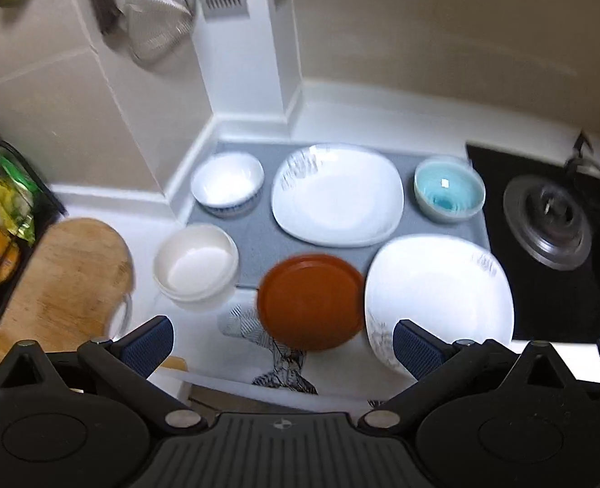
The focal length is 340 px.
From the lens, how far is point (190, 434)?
0.057 meters

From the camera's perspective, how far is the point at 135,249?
0.532m

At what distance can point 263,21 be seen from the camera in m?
0.455

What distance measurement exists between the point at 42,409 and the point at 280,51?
1.993ft

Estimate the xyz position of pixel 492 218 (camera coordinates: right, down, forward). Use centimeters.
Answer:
(32.8, -4.1, 50.9)

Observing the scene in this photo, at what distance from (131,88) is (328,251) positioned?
367 mm

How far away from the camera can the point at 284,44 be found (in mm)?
541

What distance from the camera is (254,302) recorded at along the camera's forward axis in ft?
1.512

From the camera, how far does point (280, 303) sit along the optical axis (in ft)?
1.498

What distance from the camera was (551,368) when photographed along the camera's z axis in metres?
0.069

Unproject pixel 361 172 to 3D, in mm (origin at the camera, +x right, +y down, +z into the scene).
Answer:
(107, -123, 569)

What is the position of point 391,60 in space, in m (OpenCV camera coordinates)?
(0.191, -0.371, 0.599)

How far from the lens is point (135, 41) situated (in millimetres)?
342

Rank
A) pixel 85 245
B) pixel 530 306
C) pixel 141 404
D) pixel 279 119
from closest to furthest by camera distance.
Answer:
pixel 141 404 < pixel 530 306 < pixel 85 245 < pixel 279 119

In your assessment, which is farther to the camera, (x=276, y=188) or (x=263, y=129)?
(x=263, y=129)

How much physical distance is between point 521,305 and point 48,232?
84.8 centimetres

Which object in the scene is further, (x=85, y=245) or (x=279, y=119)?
(x=279, y=119)

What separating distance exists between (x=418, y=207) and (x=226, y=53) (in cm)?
41.9

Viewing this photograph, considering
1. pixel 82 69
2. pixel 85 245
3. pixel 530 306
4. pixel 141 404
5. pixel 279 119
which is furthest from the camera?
pixel 279 119

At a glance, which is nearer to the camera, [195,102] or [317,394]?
[317,394]

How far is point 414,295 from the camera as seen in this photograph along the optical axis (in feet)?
1.468

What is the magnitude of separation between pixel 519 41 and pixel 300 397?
72.7 centimetres

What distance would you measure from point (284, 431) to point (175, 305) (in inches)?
17.72
